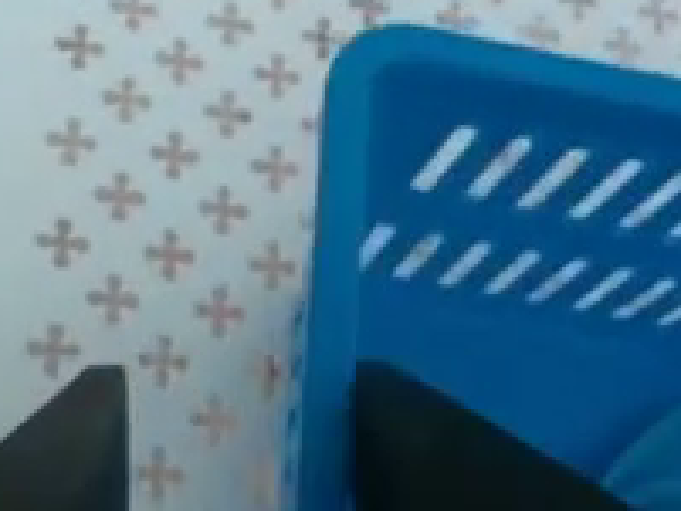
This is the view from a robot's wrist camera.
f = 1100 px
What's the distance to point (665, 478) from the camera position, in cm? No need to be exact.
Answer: 18 centimeters.
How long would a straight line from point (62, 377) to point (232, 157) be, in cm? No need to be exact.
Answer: 4 centimeters.
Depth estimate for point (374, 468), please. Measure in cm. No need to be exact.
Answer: 10 centimeters.
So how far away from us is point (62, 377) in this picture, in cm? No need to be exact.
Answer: 15 centimeters.
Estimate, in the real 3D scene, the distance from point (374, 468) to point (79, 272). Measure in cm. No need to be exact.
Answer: 7 centimeters.
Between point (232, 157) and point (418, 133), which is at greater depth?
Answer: Point (232, 157).
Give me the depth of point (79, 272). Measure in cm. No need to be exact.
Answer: 15 centimeters.
